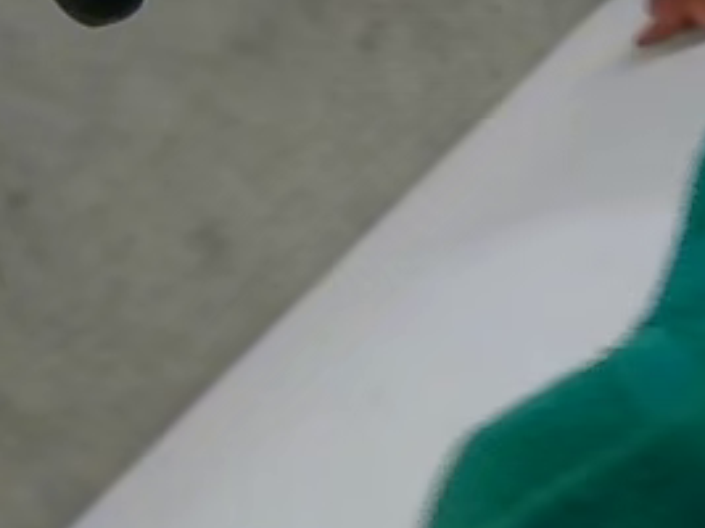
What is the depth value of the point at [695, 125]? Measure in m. The camera is 0.470 metres from the point at [695, 125].
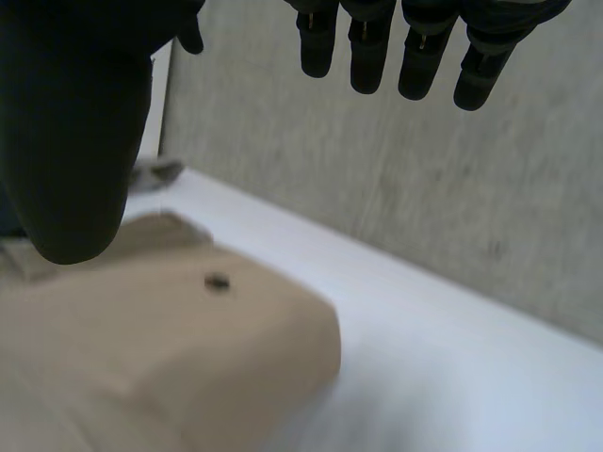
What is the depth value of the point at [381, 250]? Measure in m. The camera is 0.636 metres from the point at [381, 250].
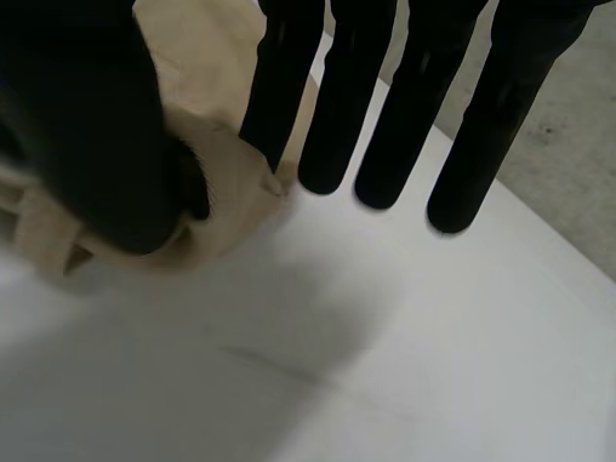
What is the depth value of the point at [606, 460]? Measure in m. The camera is 0.234 metres from the point at [606, 460].
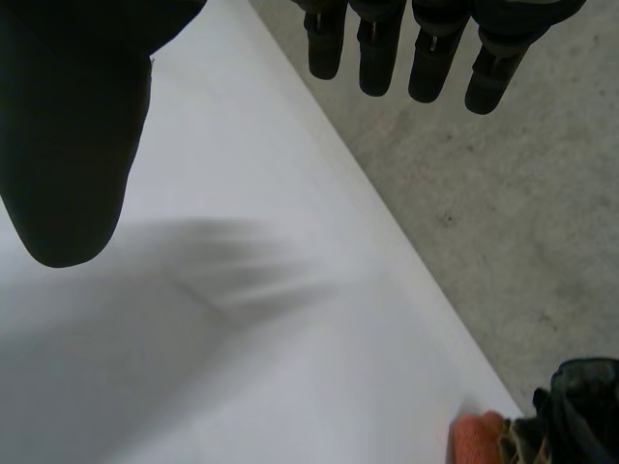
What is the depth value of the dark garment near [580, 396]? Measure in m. The camera is 0.283 metres from the dark garment near [580, 396].
